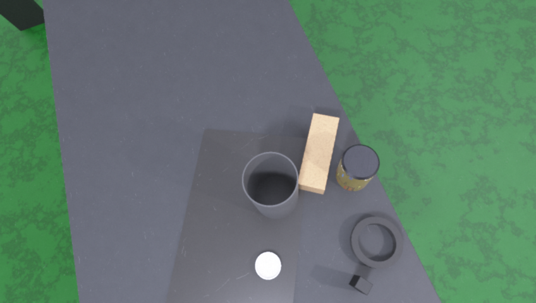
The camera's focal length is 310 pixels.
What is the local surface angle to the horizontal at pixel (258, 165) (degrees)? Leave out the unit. 90
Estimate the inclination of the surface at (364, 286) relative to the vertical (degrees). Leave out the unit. 90
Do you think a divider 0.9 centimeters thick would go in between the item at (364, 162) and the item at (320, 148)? Yes.
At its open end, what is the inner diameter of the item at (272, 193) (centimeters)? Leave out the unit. 9.7
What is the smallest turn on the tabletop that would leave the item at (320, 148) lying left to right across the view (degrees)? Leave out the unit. 76
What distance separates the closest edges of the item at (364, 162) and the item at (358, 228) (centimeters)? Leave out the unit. 6.4
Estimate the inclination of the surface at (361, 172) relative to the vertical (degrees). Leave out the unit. 90
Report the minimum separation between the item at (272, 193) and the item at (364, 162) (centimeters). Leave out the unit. 9.3
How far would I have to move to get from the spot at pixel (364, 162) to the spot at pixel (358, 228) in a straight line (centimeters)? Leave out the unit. 14.6
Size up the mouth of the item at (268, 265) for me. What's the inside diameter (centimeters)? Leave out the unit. 5.1
